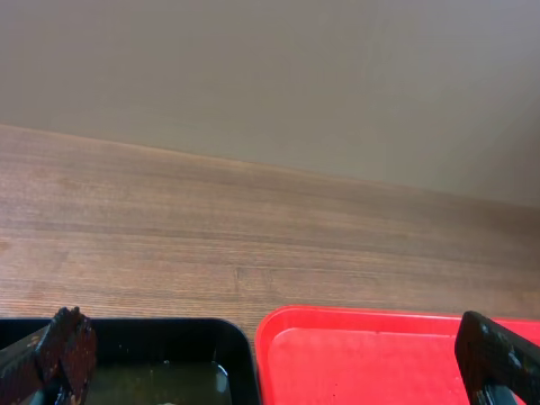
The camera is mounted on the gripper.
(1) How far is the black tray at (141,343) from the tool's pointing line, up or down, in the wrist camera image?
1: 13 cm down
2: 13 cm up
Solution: 1
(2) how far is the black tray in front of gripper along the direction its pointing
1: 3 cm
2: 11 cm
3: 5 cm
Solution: 2
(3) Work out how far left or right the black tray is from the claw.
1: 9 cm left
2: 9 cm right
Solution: 1
